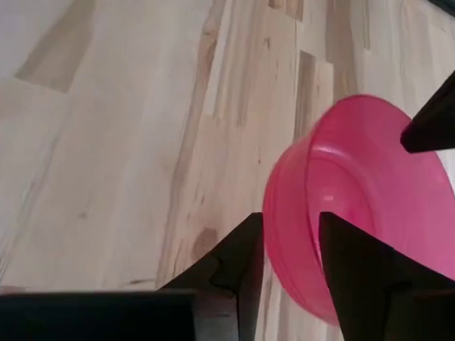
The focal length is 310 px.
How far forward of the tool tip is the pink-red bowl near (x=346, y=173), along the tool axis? 84 mm
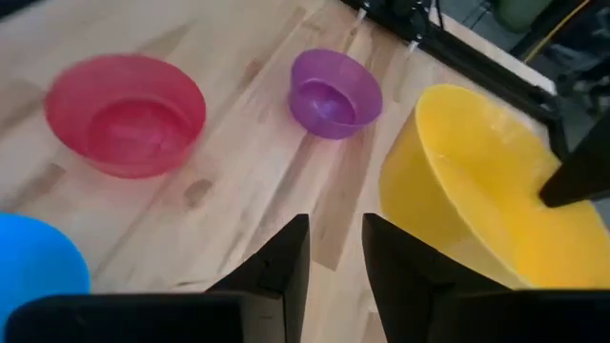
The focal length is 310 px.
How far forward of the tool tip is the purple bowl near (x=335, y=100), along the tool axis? 327 mm
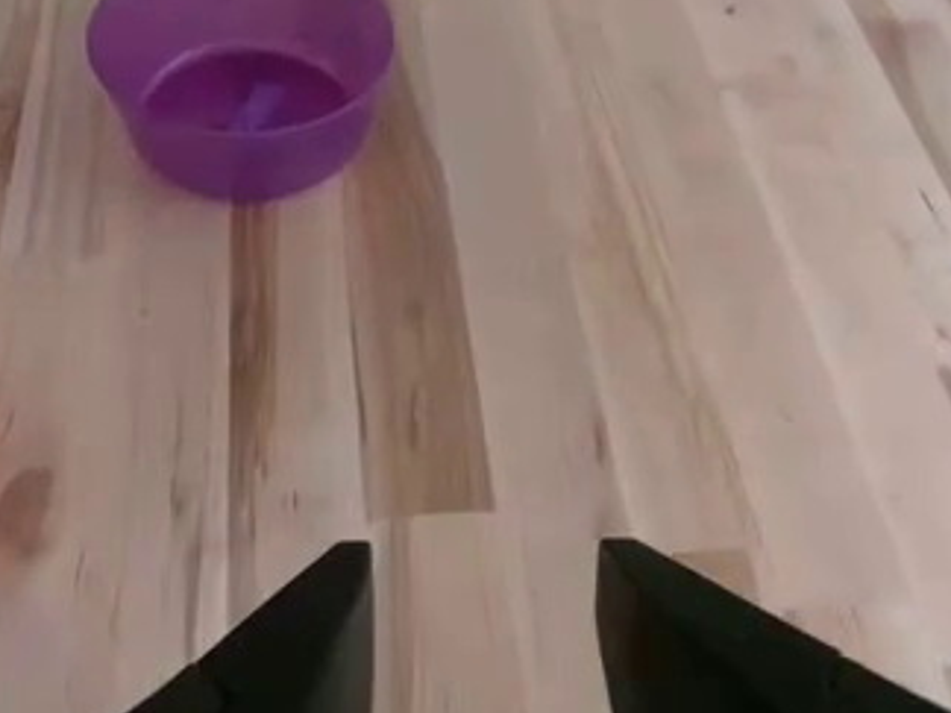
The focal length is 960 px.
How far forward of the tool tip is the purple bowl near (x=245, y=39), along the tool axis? 361 mm
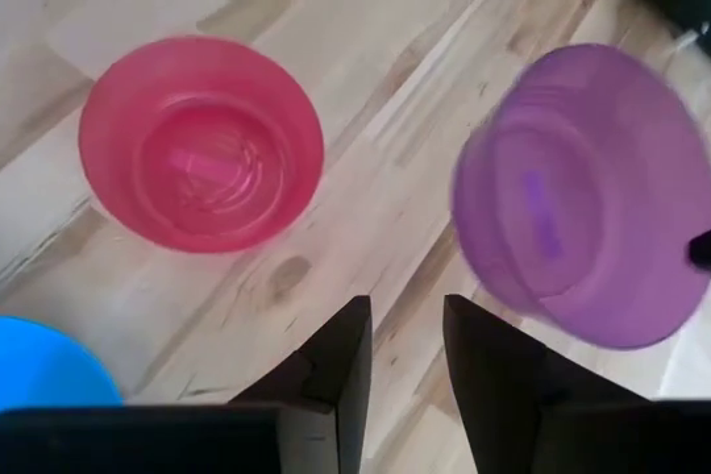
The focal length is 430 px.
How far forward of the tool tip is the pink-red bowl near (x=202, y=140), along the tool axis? 169 mm
